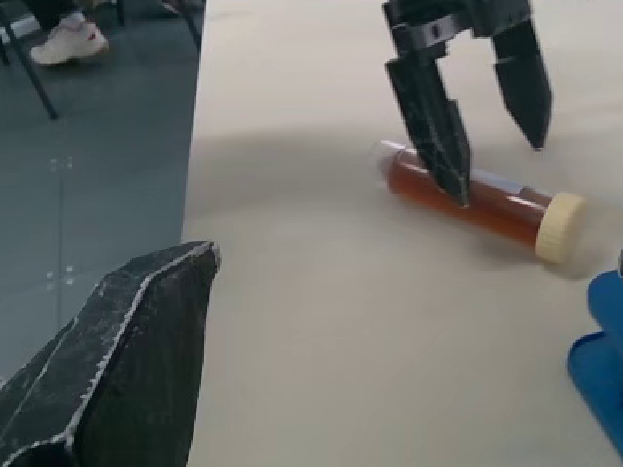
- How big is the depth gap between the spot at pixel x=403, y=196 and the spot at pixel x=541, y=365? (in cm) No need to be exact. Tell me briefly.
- The spot at pixel x=403, y=196 sits 8 centimeters further back.
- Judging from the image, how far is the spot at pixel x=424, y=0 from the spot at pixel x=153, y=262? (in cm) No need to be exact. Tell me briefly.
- Close to 22 centimeters.
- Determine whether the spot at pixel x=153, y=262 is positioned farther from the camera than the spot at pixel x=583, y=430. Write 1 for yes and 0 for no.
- 0
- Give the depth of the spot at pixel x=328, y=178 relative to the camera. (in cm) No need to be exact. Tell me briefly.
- I'd estimate 36 centimeters.
